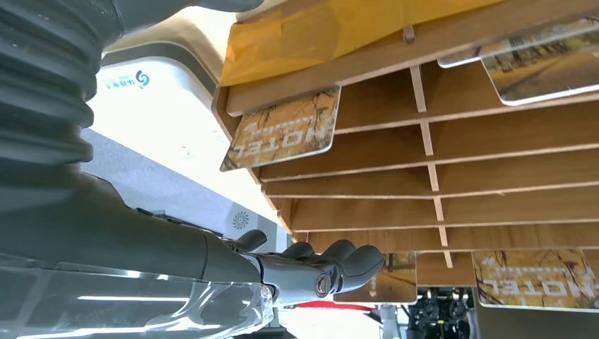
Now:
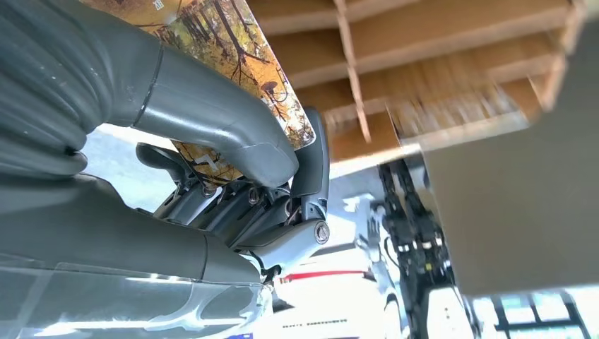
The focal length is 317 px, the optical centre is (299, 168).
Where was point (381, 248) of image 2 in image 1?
hidden
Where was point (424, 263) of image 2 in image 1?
[436, 316]
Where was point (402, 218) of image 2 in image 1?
hidden
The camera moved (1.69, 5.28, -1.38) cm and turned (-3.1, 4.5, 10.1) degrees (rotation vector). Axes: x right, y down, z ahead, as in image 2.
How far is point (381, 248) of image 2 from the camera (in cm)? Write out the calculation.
In image 1: hidden, so can't triangulate
Depth by eye ≈ 240.5 cm
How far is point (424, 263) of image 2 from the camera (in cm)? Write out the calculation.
In image 1: (436, 316)
Lens distortion: small
Without the rotation = (436, 316) rotated by (3.1, -4.5, -10.1) degrees = (426, 269)
Disparity in y = 269 - 263 = 6 px, too small to triangulate
Depth by eye ≈ 237.4 cm
